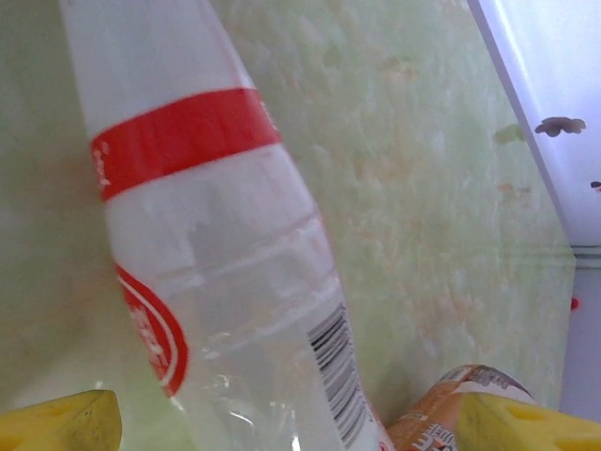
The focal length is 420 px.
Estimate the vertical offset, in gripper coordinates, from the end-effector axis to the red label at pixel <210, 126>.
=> The gripper should go 53 mm up.
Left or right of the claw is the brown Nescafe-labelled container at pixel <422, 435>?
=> Right, that's it.
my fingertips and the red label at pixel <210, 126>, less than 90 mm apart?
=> Yes.
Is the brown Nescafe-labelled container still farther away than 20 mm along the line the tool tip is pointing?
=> Yes.
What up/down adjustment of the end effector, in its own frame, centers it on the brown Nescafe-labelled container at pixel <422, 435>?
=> Move 92 mm down.
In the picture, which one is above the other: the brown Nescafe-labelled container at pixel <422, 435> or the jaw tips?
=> In the picture, the jaw tips are above the brown Nescafe-labelled container at pixel <422, 435>.
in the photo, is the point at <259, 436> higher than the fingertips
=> No.
